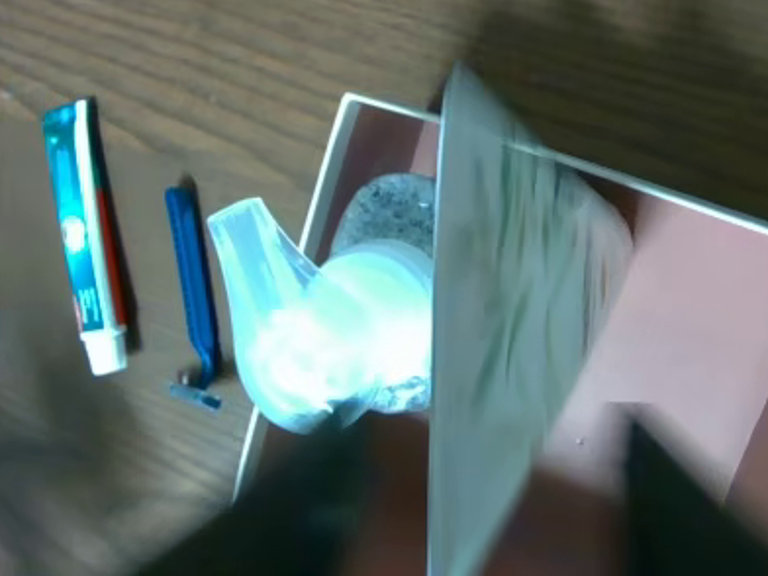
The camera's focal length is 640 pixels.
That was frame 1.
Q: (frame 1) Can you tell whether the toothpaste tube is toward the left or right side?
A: left
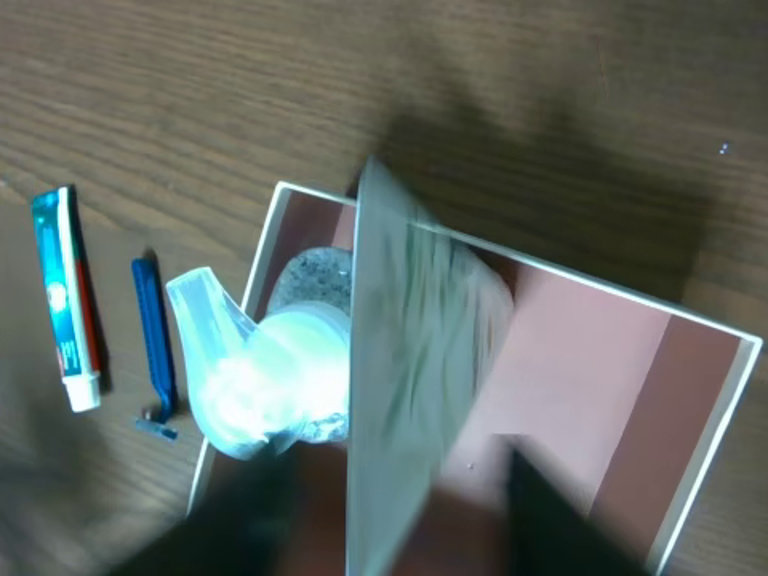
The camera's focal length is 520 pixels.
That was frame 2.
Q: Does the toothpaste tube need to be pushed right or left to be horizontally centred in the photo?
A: right
